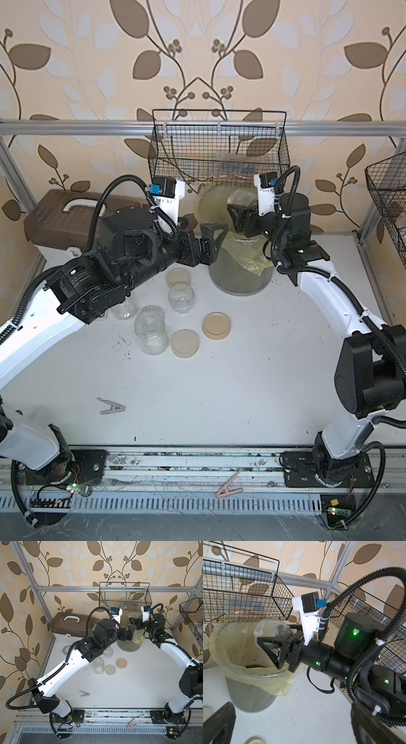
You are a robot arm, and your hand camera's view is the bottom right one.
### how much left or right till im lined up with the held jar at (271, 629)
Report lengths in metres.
Left by 0.052 metres

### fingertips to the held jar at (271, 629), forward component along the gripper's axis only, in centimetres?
20.0 centimetres

